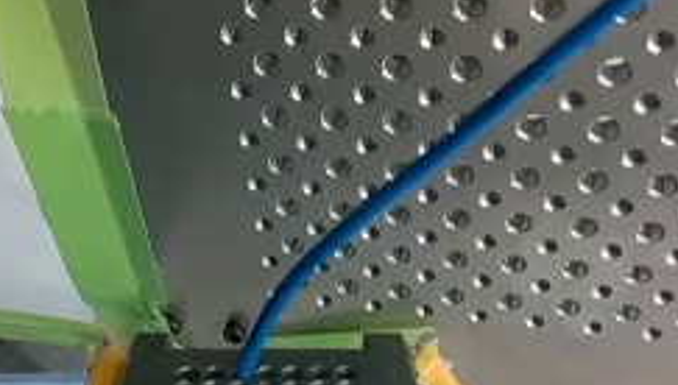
1. Which sits closer to the camera, point (673, 182) or point (140, 283), in this frame?
point (673, 182)
2. Quick sanity check: point (207, 227) more than 0.2 m out from the camera? Write 1 for yes and 0 for no.
1
3. Depth to point (1, 232), please.
roughly 0.351 m
4. Camera-wise, point (272, 188) or point (606, 93), which is closer?
point (606, 93)
5. distance from point (606, 93) to point (673, 182)?
roughly 0.043 m
